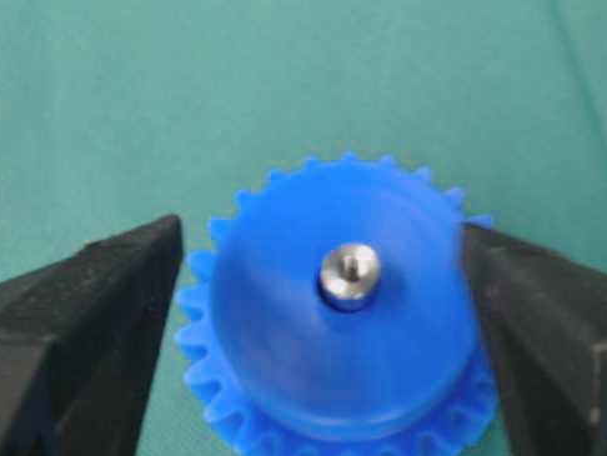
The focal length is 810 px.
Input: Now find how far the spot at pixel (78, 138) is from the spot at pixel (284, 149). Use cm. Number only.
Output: 6.2
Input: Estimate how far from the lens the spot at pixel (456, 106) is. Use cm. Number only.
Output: 23.9
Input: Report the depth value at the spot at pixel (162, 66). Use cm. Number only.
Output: 25.1
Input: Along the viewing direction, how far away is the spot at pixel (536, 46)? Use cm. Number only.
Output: 24.5
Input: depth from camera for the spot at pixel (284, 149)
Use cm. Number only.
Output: 23.7
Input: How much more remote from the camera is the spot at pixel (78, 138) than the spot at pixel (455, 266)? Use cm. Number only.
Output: 6.8
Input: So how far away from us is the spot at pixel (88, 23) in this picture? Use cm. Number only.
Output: 25.9
